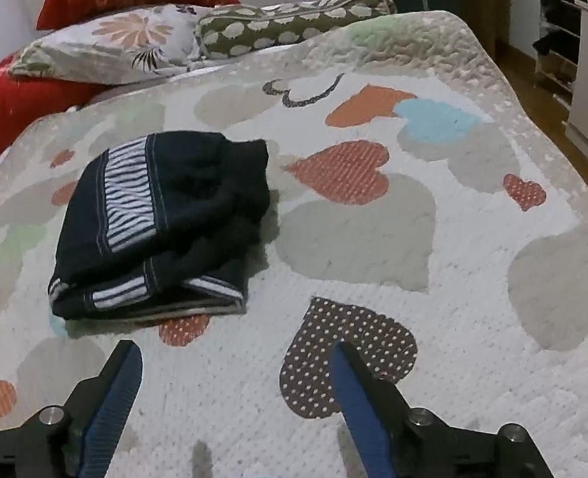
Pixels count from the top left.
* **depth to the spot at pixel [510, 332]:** 17.6 centimetres
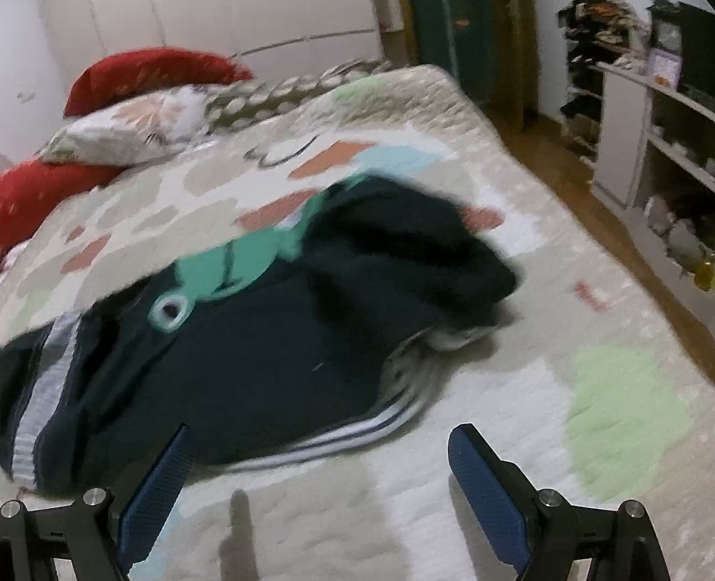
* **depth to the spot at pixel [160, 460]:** 7.5 centimetres
